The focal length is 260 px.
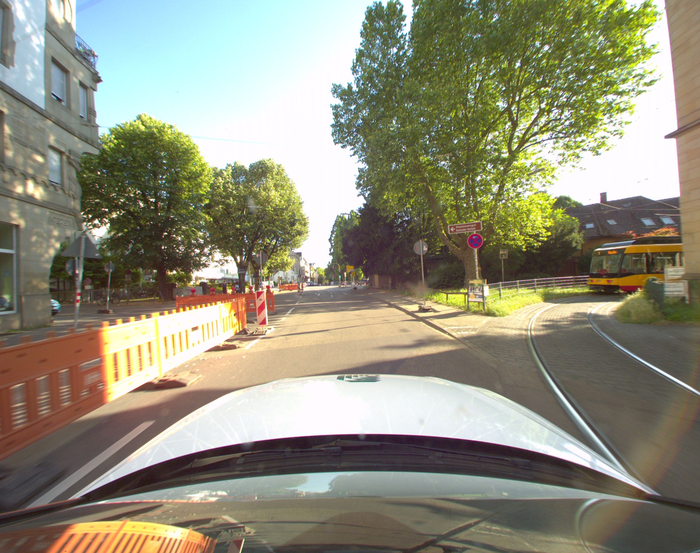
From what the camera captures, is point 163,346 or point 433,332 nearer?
point 163,346

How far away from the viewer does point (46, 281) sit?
10.5 meters

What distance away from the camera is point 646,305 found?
7.46 m

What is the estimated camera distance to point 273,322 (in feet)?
32.2

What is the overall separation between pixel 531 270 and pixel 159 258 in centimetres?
3177

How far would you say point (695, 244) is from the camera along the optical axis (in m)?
8.92

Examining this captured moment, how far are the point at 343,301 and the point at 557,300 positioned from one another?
1201 cm

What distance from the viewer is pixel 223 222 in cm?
3140

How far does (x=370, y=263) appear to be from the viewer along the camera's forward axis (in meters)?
33.4

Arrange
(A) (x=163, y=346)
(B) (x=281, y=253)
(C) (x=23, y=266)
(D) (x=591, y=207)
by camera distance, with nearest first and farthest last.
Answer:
1. (A) (x=163, y=346)
2. (C) (x=23, y=266)
3. (D) (x=591, y=207)
4. (B) (x=281, y=253)

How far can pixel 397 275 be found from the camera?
30468mm

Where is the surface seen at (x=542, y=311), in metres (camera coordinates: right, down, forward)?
(6.87, 1.34, 9.61)

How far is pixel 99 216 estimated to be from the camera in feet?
58.3

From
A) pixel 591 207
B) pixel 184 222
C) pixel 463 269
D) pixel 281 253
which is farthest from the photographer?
pixel 281 253

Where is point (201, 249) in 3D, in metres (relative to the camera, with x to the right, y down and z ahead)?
(-16.01, -2.58, 27.42)

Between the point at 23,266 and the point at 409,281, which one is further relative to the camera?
the point at 409,281

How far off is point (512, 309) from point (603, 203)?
3091cm

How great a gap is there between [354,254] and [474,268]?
592 inches

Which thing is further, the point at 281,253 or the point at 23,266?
the point at 281,253

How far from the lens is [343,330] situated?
25.1ft

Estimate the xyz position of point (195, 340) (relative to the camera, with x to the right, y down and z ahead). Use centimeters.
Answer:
(-318, 128, 522)

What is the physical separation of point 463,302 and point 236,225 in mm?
23097

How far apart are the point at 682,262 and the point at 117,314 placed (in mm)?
25679
